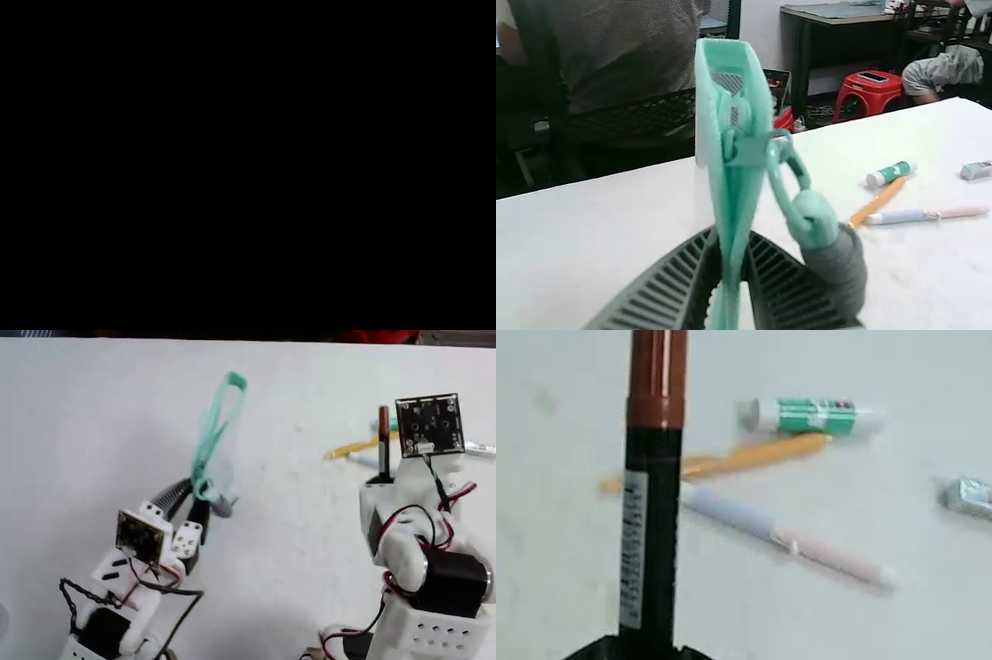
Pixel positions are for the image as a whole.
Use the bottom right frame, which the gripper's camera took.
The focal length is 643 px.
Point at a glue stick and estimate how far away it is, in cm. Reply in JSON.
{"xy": [811, 414], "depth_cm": 38.4}
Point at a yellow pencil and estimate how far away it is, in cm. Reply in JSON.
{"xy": [739, 462], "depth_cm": 37.7}
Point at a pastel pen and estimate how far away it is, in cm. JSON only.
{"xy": [788, 537], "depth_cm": 36.4}
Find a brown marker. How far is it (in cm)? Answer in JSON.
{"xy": [653, 429], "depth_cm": 10.9}
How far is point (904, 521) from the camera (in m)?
0.39
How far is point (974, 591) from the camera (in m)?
0.38
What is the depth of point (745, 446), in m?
0.39
